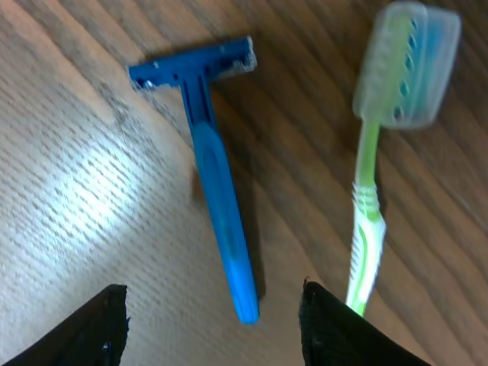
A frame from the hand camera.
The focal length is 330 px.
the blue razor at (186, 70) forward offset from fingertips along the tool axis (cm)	4.3
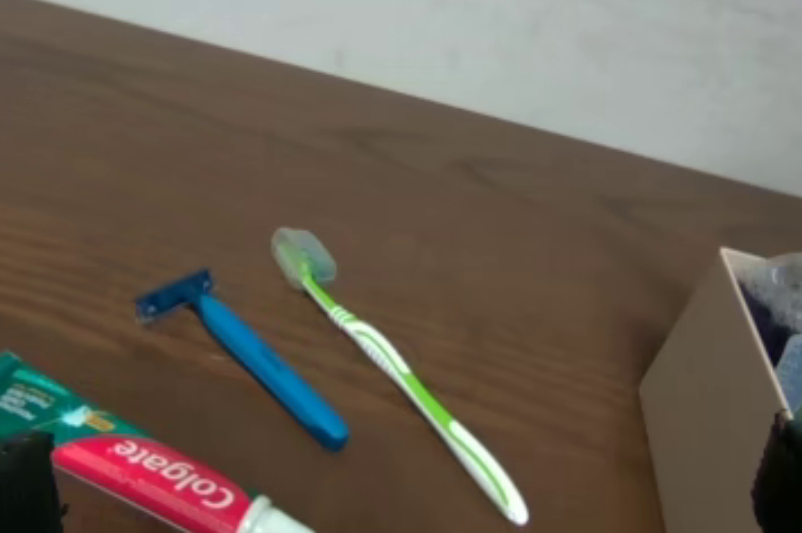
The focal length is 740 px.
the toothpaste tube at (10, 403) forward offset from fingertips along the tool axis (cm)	14.1
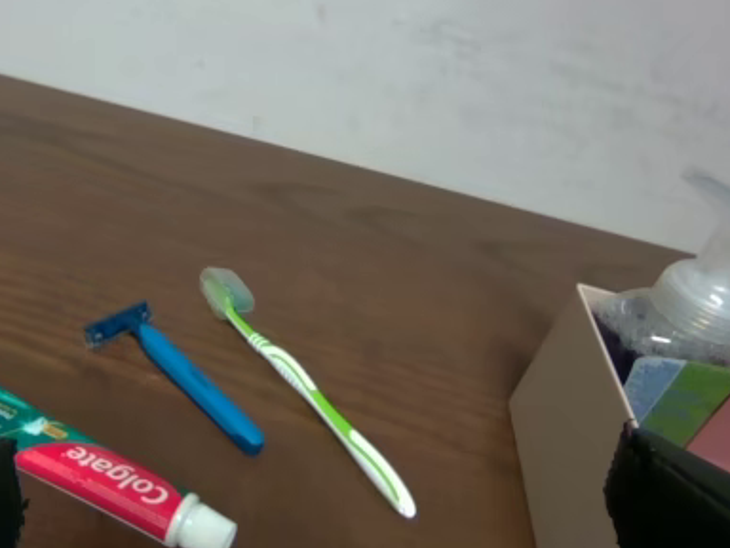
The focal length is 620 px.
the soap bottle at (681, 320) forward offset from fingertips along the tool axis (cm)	17.3
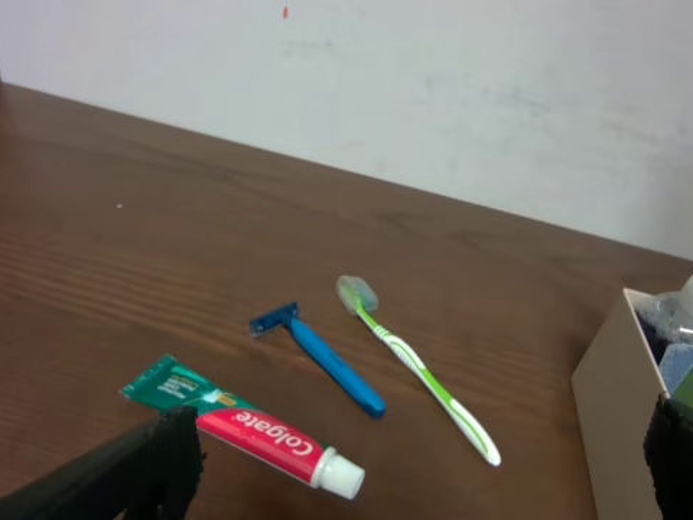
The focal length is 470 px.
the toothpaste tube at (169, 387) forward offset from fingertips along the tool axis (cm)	14.2
